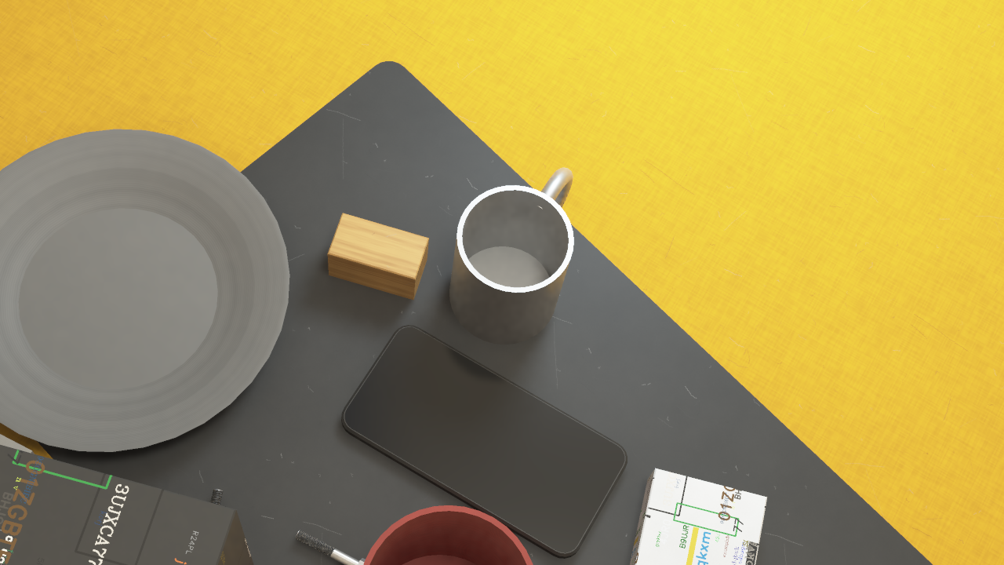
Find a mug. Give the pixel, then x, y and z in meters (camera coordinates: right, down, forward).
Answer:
(511, 256), at (0.006, -0.016, 0.945)

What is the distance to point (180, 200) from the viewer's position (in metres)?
0.936

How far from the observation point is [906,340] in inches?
37.40

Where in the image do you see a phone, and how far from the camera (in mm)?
(485, 440), 893 mm

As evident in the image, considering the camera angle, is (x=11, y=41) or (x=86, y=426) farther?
(x=11, y=41)

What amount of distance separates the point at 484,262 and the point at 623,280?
0.088 meters

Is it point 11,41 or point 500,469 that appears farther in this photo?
point 11,41

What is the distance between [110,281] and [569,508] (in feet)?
1.010

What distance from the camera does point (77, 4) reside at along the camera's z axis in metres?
0.993

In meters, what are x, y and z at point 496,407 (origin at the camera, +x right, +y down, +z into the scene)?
(-0.004, 0.074, 0.902)

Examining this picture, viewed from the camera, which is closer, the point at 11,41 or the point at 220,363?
the point at 220,363

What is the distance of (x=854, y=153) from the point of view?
999 millimetres

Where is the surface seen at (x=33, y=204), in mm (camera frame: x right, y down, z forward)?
(-285, -47, 923)

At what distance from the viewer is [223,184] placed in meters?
0.930

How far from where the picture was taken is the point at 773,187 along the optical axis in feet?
3.229

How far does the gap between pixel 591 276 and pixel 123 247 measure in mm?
288

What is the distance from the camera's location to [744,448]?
913 mm

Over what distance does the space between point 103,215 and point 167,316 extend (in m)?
0.079

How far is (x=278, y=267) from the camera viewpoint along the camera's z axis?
909mm
